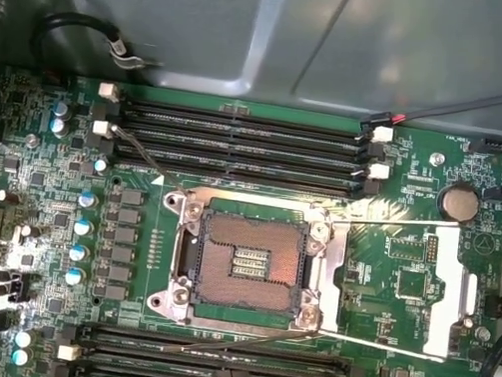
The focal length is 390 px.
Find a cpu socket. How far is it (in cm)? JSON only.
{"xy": [248, 254], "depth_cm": 21.6}
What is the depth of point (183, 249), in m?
0.216
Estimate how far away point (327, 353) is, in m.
0.214
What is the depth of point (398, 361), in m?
0.215
